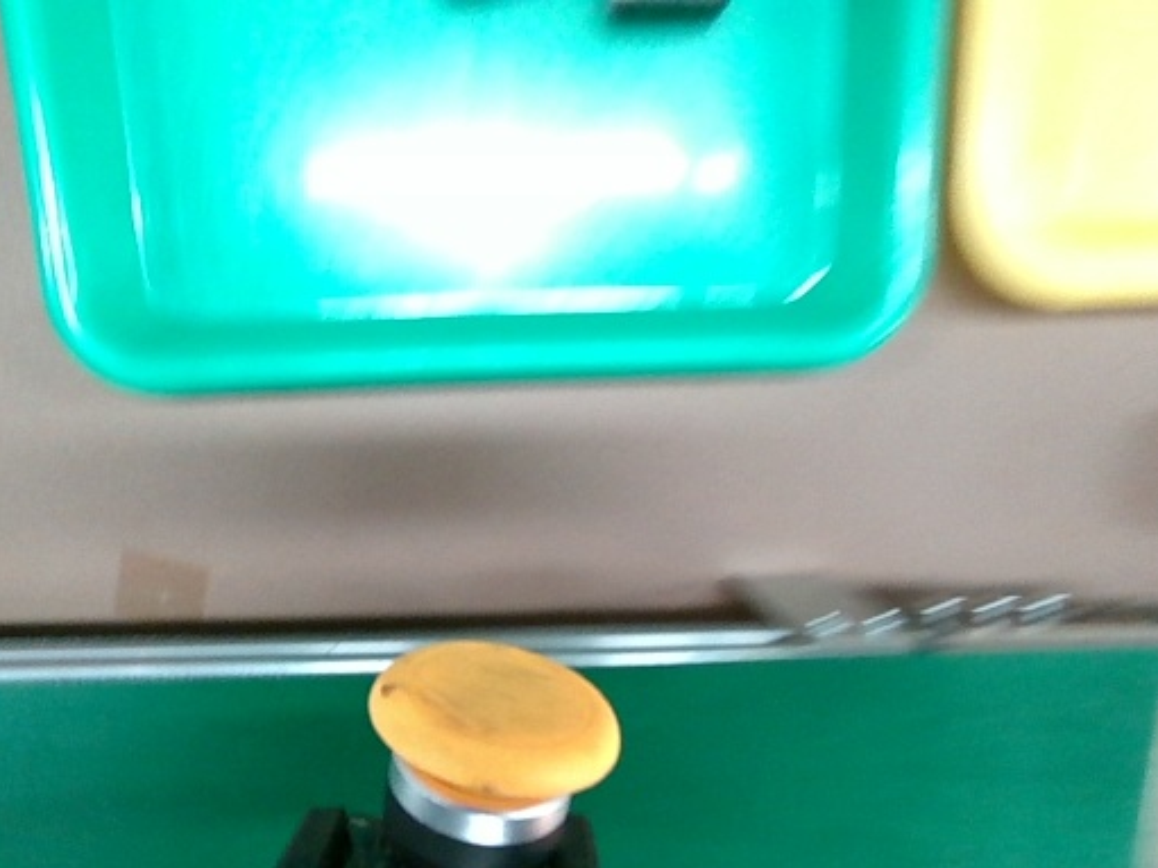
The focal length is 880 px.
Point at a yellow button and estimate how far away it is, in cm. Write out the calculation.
Location: (506, 726)
Edges: (375, 725), (617, 725)
Span in the image = 617 - 375 = 242 px
True span ≈ 3.8 cm
Distance from the camera = focal length × true span / span in the image = 880 × 3.8 / 242 = 13.8 cm
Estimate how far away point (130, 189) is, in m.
0.260
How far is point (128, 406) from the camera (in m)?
0.278
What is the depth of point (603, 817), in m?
0.237
